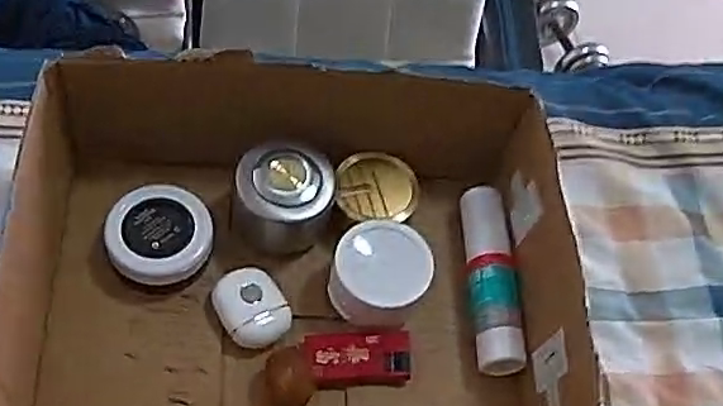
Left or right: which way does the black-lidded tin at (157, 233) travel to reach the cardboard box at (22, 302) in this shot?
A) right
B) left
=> B
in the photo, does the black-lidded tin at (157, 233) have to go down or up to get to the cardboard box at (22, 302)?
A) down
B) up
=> A
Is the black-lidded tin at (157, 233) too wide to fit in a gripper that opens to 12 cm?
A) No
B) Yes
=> A
